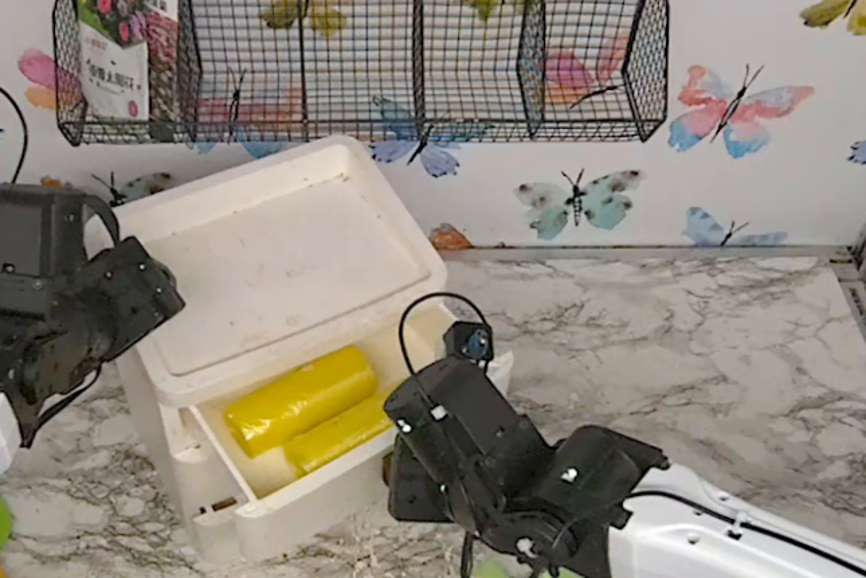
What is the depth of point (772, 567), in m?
0.504
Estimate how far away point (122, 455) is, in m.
1.055
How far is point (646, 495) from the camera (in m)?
0.556
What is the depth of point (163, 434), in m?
0.845
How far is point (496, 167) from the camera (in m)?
1.187
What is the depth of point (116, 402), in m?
1.096
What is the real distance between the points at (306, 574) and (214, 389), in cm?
25.4
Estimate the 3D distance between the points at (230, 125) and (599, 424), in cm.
52.2
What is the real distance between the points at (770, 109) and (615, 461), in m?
0.706
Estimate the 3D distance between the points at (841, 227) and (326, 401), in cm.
76.1
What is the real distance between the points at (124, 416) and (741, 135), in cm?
75.6
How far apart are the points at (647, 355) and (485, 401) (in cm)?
58.6
